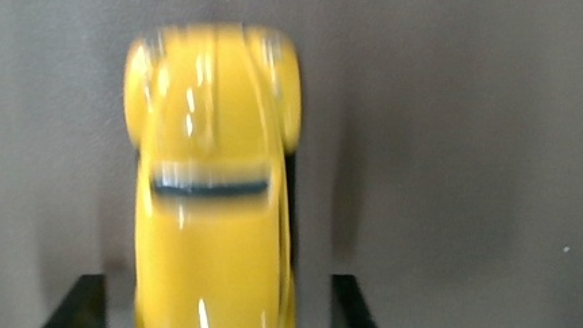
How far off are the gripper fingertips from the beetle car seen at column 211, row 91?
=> 7.9 cm
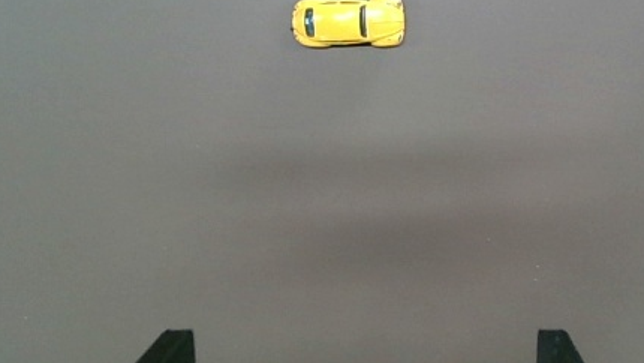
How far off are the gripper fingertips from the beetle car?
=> 40.2 cm
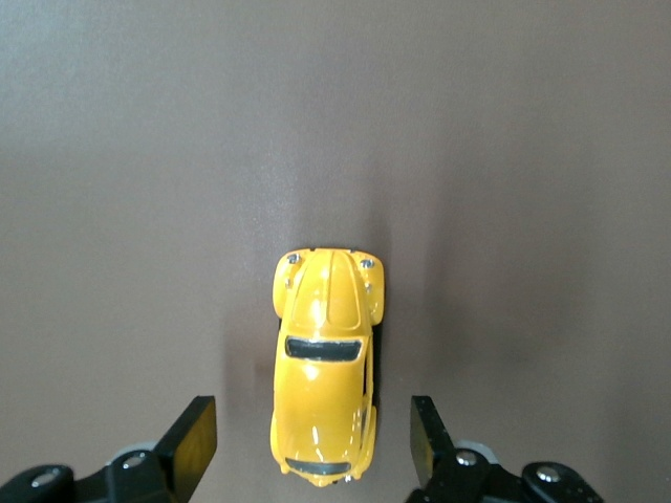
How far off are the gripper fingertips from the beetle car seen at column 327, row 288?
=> 5.0 cm
